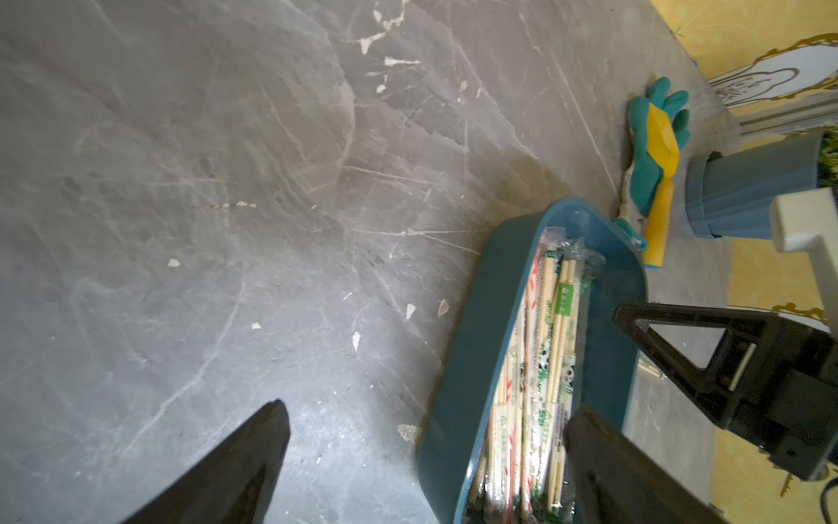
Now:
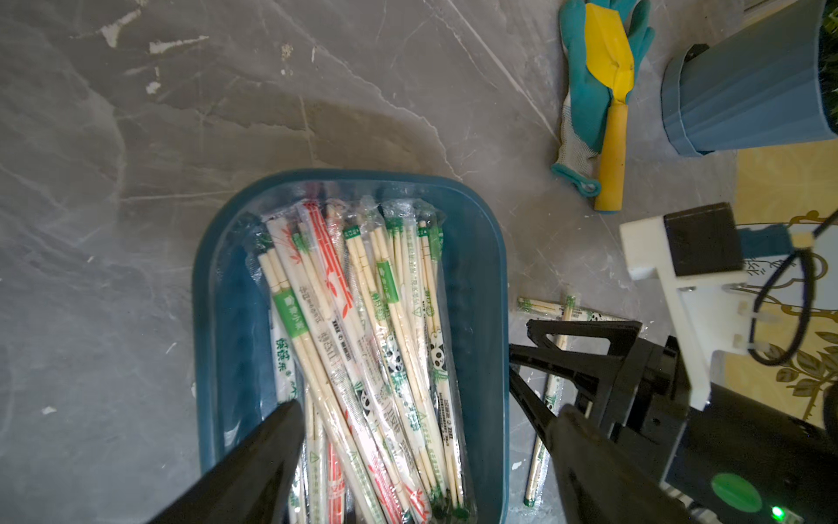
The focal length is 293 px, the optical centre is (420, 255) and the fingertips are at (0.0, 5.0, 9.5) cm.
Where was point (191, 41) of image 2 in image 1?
[410, 62]
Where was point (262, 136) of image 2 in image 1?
[438, 143]
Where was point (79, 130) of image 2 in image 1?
[330, 106]
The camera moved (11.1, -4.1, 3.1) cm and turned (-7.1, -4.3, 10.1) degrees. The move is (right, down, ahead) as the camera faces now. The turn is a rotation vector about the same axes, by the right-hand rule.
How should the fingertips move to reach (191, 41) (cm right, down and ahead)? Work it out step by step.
Same point in image 1: (410, 62)
Lens distortion: small
Corrected for the turn = (410, 62) rotated by (7.1, 4.3, -10.1) degrees = (392, 10)
Shift in x = 392 - 191 = 201 px
Pixels from centre = 392 - 420 = -28 px
Depth = (focal length · move right - pixels from centre · move ahead) / shift = (293 · 11.1 - (-28) · 3.1) / 201 = (3252.3 - (-86.8)) / 201 = 3339.1 / 201 = 16.6 cm
Right of the camera ≈ -13.0 cm
Down from the camera ≈ -11.4 cm
Offset = (right, down, depth) - fingertips = (-13.0, -11.4, 16.6) - (0.0, 5.0, 9.5) = (-13.0, -16.4, 7.1) cm
Would closing now pinch that exact spot? no
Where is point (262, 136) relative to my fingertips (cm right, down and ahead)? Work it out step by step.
Same point in image 1: (438, 143)
Lens distortion: small
Corrected for the turn = (438, 143) rotated by (7.1, 4.3, -10.1) degrees = (437, 95)
Shift in x = 437 - 262 = 175 px
Pixels from centre = 437 - 420 = 17 px
Depth = (focal length · move right - pixels from centre · move ahead) / shift = (293 · 11.1 - 17 · 3.1) / 175 = (3252.3 - 52.7) / 175 = 3199.6 / 175 = 18.3 cm
Right of the camera ≈ -9.8 cm
Down from the camera ≈ -6.9 cm
Offset = (right, down, depth) - fingertips = (-9.8, -6.9, 18.3) - (0.0, 5.0, 9.5) = (-9.8, -11.9, 8.8) cm
Would closing now pinch that exact spot? no
